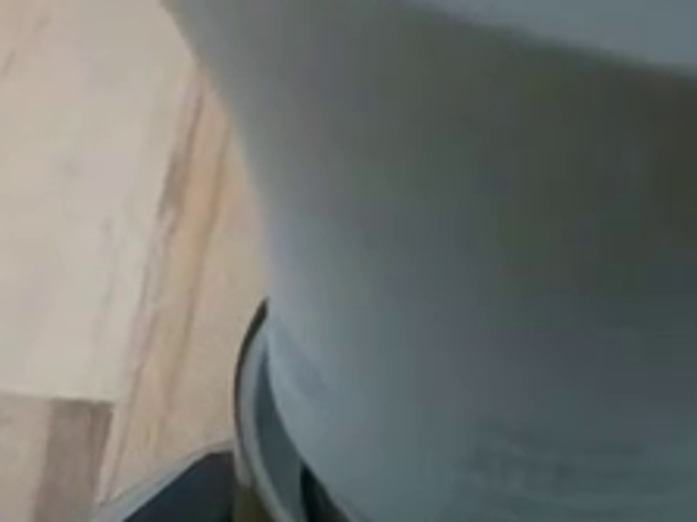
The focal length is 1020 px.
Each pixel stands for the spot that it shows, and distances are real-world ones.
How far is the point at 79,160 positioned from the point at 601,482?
0.14m

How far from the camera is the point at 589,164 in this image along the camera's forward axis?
0.136 feet

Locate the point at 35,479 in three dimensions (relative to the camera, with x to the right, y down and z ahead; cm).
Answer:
(-4.1, 2.9, 13.3)

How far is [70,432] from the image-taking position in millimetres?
138

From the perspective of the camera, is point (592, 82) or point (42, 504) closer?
point (592, 82)

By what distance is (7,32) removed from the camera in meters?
0.21

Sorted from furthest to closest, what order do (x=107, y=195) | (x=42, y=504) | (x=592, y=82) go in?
(x=107, y=195), (x=42, y=504), (x=592, y=82)

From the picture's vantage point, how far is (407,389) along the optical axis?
5.7 cm

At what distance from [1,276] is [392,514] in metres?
0.11

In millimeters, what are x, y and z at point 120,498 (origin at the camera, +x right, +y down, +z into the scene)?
(-30, 31, 130)

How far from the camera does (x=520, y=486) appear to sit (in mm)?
60

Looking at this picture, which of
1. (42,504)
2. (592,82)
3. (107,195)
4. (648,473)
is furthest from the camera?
(107,195)

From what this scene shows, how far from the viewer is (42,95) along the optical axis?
193 millimetres

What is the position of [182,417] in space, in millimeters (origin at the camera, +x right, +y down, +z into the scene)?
(-23, 22, 142)

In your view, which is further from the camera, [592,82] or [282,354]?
[282,354]

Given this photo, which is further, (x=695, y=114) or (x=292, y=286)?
(x=292, y=286)

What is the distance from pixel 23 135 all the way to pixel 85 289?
0.04m

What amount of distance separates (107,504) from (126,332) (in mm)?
31

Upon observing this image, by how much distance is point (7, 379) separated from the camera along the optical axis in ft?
0.47

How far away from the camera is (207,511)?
87mm

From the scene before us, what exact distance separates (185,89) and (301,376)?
143 mm

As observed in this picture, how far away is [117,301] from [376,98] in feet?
0.40

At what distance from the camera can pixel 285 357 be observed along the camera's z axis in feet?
0.22
